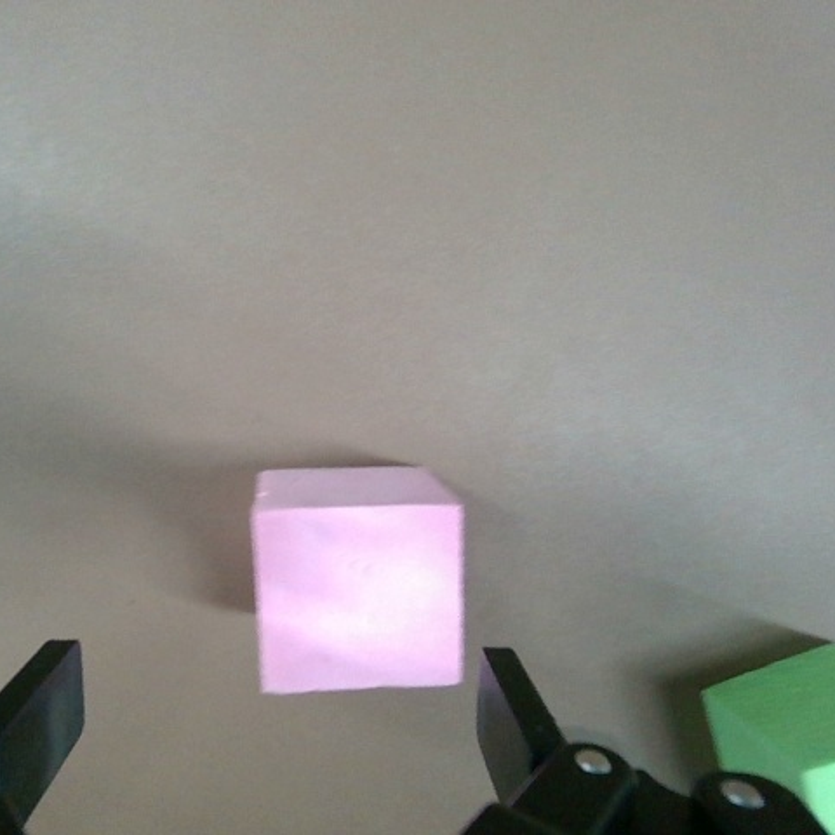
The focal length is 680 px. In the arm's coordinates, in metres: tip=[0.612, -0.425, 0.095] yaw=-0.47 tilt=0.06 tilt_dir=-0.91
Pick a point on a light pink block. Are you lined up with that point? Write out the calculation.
Light pink block: pixel (357, 580)
Going straight down, the gripper lands at: (283, 617)
Offset right in the image: about 0.022 m
Offset up in the image: about 0.011 m
Image right, in the arm's axes = (cos(yaw), sin(yaw)) = (cos(-0.47), sin(-0.47)) = (0.892, -0.453)
Image up, in the arm's axes = (-sin(yaw), cos(yaw)) = (0.453, 0.892)
Move = offset right * image right + offset up * image up = 0.022 * (0.892, -0.453) + 0.011 * (0.453, 0.892) = (0.025, 0.000) m
Goal = tip + move = (0.612, -0.425) + (0.025, 0.000) = (0.637, -0.425) m
Distance to move = sqrt(0.025^2 + 0.000^2) = 0.025 m
Lined up (within 0.02 m)? 0.025 >= 0.02, so no
